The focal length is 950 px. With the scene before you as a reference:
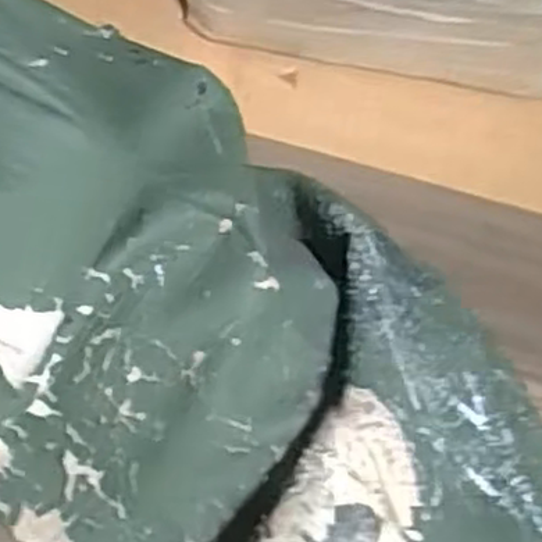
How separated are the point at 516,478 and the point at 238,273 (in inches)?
3.54

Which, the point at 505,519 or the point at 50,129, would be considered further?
the point at 505,519

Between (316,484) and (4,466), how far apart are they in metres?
0.10

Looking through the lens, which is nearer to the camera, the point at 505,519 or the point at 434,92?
the point at 505,519

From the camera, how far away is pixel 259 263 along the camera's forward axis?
23.8 cm

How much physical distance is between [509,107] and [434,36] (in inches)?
2.64

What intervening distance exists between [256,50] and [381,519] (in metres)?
0.29

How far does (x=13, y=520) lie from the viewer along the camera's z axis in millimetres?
268

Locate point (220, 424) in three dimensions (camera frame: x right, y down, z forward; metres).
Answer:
(-0.013, 0.038, 0.240)

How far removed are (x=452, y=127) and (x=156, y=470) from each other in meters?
0.28

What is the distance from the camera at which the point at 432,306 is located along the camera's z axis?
0.944 feet

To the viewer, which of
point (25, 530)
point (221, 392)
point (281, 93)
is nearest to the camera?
point (221, 392)

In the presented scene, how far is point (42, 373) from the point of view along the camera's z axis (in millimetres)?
236

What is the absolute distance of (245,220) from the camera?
0.797 feet

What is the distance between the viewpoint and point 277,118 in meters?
0.47

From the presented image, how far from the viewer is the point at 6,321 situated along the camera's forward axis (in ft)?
0.65

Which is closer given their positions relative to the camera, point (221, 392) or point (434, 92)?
point (221, 392)

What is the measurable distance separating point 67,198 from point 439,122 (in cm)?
31.0

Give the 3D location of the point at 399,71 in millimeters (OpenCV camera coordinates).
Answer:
(62, -97, 464)

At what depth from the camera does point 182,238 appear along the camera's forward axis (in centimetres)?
24.1

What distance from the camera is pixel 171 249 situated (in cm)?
24.1

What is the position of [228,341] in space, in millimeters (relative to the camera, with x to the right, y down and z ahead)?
(-11, 17, 238)

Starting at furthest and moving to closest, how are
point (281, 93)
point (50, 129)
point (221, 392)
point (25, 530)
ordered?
point (281, 93)
point (25, 530)
point (221, 392)
point (50, 129)
